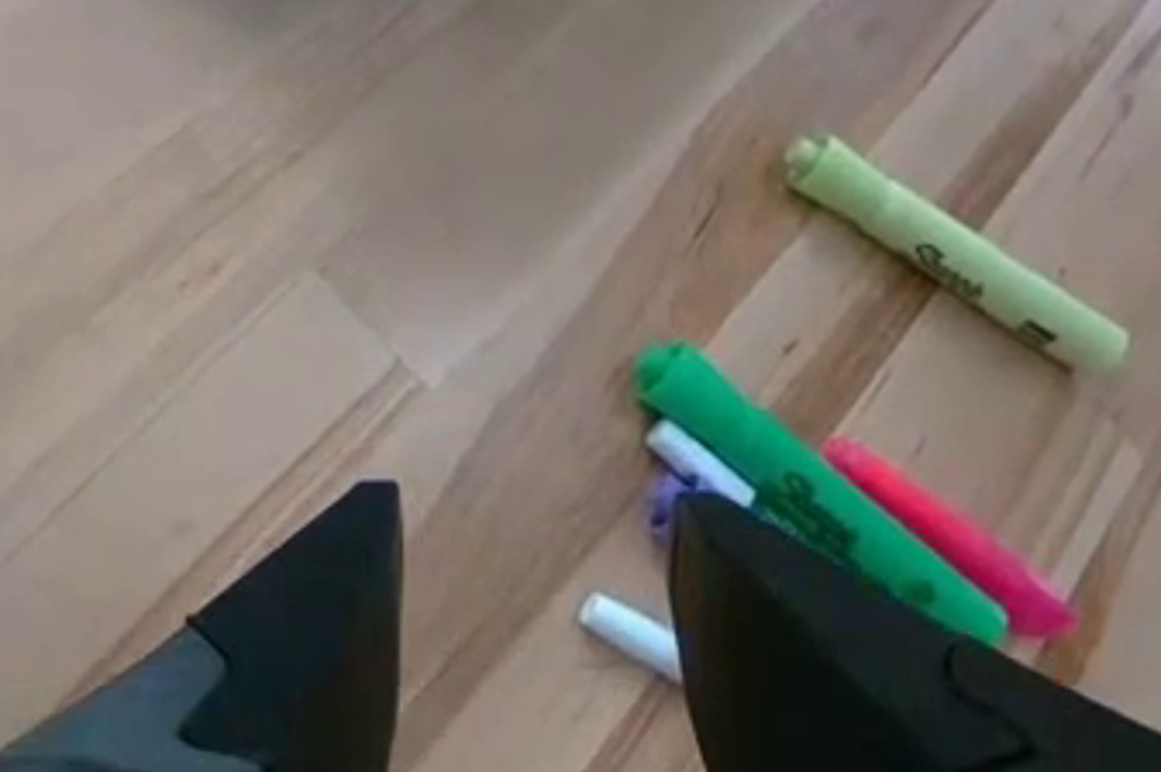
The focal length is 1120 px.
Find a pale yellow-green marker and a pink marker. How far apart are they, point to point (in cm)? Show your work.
Pale yellow-green marker: at (1042, 311), depth ≈ 33.2 cm
Pink marker: at (987, 563), depth ≈ 30.9 cm
Difference across the image ≈ 7.6 cm
Depth difference = 33.2 - 30.9 = 2.3 cm
Distance = sqrt(difference across the image^2 + depth difference^2) = sqrt(7.6^2 + 2.3^2) = 7.9 cm
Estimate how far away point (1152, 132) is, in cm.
39.5
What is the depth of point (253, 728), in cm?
6.1
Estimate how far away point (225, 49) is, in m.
0.281
